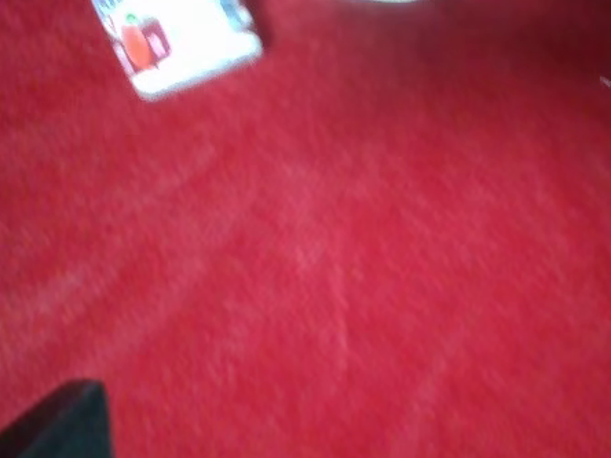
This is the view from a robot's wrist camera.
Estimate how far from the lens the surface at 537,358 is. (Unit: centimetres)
29.7 centimeters

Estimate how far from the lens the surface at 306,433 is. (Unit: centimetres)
30.1 centimeters

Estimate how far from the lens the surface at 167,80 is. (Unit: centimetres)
24.0 centimeters

